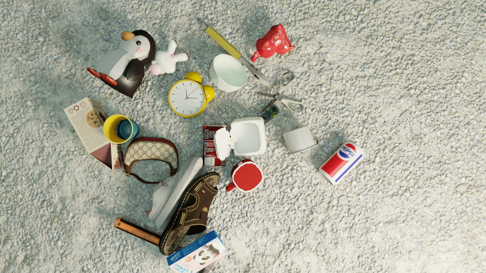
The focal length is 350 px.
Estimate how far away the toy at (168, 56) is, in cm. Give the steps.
Opposite edges: (148, 70), (177, 44)
Physical size ≈ 11.6 cm
Apparent size = sqrt((177 - 148)^2 + (70 - 44)^2) = 39 px
Depth = focal length * physical size / apparent size = 350 * 11.6 / 39 = 104.1 cm
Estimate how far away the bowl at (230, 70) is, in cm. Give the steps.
Opposite edges: (209, 72), (246, 72)
Physical size ≈ 11.0 cm
Apparent size = 246 - 209 = 37 px
Depth = focal length * physical size / apparent size = 350 * 11.0 / 37 = 104.1 cm
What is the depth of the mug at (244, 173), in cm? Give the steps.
Opposite edges: (225, 189), (262, 173)
Physical size ≈ 11.8 cm
Apparent size = sqrt((262 - 225)^2 + (189 - 173)^2) = 40 px
Depth = focal length * physical size / apparent size = 350 * 11.8 / 40 = 103.2 cm
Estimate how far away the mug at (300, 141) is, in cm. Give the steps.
Opposite edges: (286, 146), (316, 135)
Physical size ≈ 9.4 cm
Apparent size = sqrt((316 - 286)^2 + (146 - 135)^2) = 32 px
Depth = focal length * physical size / apparent size = 350 * 9.4 / 32 = 102.8 cm
